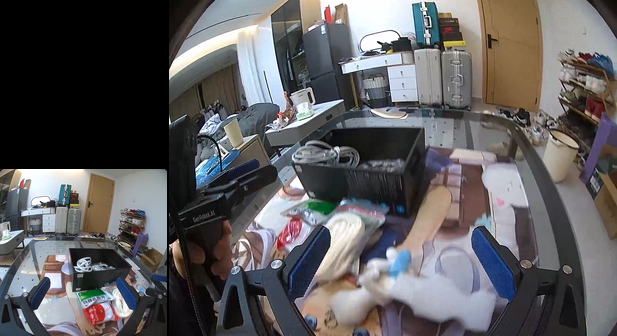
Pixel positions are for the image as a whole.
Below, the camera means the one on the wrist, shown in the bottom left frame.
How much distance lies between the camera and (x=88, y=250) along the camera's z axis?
0.900 ft

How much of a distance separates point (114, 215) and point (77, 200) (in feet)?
4.264

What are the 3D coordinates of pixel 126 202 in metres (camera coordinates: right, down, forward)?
(1.216, -1.446, 1.679)

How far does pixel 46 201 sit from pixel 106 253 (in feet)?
7.698

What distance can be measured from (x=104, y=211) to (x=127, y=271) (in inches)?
106.32

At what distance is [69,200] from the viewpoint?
1.670 m

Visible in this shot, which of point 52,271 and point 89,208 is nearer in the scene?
point 52,271

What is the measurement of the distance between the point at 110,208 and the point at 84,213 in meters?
0.964

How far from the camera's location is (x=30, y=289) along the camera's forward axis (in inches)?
6.64

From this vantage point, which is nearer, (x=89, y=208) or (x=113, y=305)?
(x=113, y=305)

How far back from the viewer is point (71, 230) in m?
2.004

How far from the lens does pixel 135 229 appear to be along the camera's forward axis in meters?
1.345

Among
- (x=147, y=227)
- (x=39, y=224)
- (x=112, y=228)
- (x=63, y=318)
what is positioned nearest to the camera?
(x=63, y=318)

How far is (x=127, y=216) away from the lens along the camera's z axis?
152.3 cm

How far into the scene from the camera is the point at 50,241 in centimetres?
49.1

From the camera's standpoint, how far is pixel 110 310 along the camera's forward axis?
0.130 m

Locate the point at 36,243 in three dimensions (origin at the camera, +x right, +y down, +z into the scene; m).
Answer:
(-0.307, -0.061, 0.446)

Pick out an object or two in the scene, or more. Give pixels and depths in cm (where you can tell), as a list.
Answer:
- side table (7,243)
- green-and-white packet (94,297): 15.3 cm
- red-and-white packet (100,313): 12.6 cm
- cardboard box (151,259)
- black box (100,278): 18.7 cm
- shoe rack (131,225)
